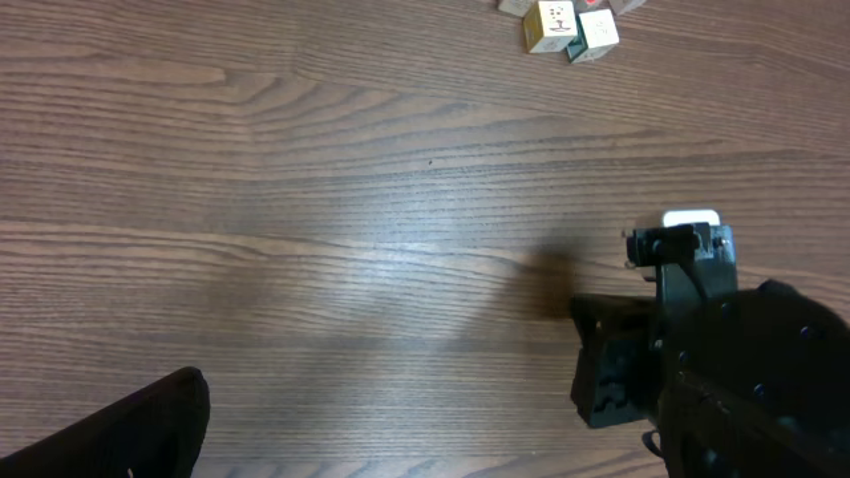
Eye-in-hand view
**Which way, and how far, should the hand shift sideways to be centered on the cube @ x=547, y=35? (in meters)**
Right 0.097m

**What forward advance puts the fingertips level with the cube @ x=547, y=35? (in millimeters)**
309mm

